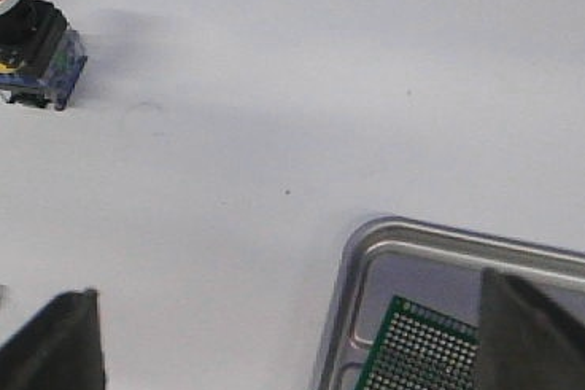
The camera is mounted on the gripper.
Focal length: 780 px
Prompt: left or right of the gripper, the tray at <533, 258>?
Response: Confirmed: right.

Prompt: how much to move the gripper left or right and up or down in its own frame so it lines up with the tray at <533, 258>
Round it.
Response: Move the gripper 0.09 m right and 0.07 m down.

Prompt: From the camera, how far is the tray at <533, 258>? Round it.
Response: It's roughly 0.28 m from the lens.

